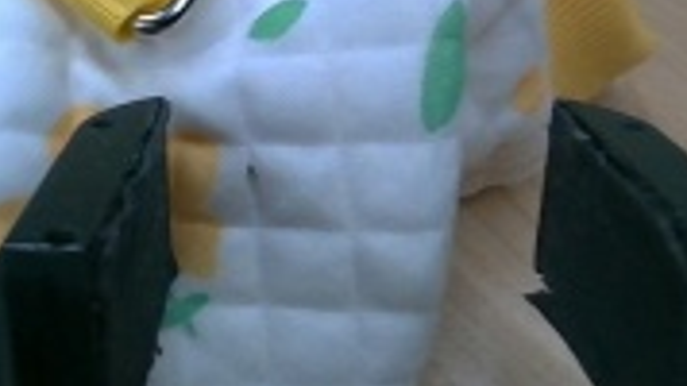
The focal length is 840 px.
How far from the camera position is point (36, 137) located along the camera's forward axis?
86 millimetres

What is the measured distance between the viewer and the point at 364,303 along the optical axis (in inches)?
4.27

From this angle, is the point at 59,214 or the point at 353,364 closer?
the point at 59,214

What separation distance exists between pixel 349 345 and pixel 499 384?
0.039 m

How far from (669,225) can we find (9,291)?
2.21 inches

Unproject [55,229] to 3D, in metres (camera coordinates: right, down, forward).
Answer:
(-0.022, 0.003, 0.064)

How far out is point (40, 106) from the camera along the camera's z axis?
89mm

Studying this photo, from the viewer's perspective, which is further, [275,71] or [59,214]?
[275,71]

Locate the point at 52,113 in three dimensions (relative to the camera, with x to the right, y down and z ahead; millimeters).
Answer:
(-30, -8, 85)

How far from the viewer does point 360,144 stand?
0.332 ft

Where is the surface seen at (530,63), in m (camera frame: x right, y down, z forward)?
(0.027, -0.019, 0.121)

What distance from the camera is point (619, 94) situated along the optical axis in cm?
16.1

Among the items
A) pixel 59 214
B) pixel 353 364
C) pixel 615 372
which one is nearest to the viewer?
pixel 59 214

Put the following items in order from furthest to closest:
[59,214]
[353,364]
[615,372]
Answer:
[353,364] → [615,372] → [59,214]

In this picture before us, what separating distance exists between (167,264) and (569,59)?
82mm

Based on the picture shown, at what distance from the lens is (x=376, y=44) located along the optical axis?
0.099 m

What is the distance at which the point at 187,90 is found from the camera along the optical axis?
99 millimetres

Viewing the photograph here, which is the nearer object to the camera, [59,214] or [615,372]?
[59,214]

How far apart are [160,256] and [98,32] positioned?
0.099 feet

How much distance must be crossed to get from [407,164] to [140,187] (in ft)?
0.128

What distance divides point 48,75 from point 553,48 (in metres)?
0.079

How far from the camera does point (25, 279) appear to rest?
0.063m

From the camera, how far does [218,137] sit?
0.335 feet
